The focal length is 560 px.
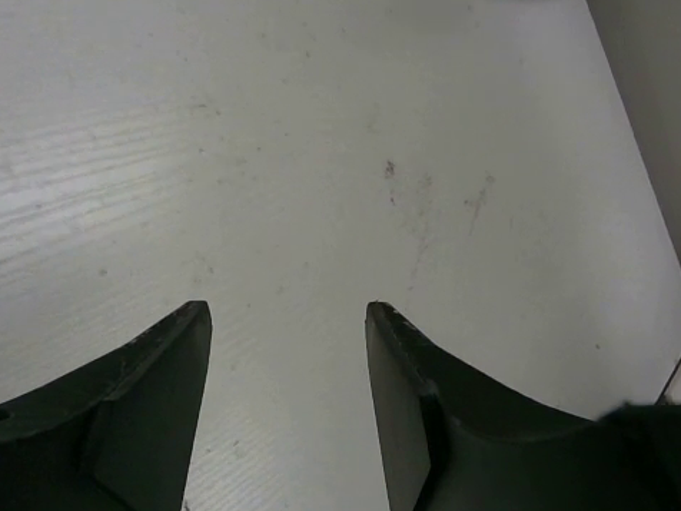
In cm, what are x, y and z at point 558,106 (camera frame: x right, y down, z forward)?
(18.0, -12.3, 47.2)

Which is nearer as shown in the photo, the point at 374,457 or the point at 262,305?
the point at 262,305

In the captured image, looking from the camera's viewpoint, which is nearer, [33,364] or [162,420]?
[162,420]

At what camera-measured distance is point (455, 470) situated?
0.067 metres

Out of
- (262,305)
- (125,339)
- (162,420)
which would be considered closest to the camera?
(162,420)

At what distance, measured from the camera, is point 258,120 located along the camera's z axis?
0.254 meters

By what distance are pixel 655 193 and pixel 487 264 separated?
0.388 metres

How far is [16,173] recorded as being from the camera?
180mm

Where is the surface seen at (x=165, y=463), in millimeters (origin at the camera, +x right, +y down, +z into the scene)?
(-34, 41, 107)

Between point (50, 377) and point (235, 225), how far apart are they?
0.309 feet

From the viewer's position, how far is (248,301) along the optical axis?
23.4 cm

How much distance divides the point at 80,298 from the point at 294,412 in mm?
102

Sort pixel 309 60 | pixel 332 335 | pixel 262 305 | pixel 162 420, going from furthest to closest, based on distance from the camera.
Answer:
1. pixel 309 60
2. pixel 332 335
3. pixel 262 305
4. pixel 162 420

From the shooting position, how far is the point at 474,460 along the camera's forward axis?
0.059 m

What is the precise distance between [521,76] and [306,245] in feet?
0.885

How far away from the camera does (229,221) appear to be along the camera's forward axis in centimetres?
23.4

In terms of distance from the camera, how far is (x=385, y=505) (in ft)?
0.871

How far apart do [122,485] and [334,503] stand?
18.2 cm

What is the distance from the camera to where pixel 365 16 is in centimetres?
32.2

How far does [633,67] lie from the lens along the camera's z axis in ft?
1.987

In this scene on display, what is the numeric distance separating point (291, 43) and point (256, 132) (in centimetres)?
5.8

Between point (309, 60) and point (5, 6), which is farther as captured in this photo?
point (309, 60)

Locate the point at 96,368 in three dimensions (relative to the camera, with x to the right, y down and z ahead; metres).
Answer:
(-0.043, 0.020, 0.095)
